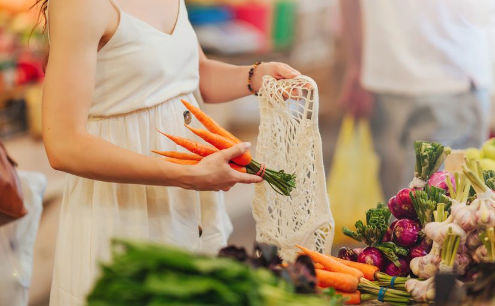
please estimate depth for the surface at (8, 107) 324 cm
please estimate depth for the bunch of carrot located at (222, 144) 174 cm
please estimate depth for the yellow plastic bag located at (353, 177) 341 cm
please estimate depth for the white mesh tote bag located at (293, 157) 176 cm
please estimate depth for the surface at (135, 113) 175 cm
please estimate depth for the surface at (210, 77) 198 cm
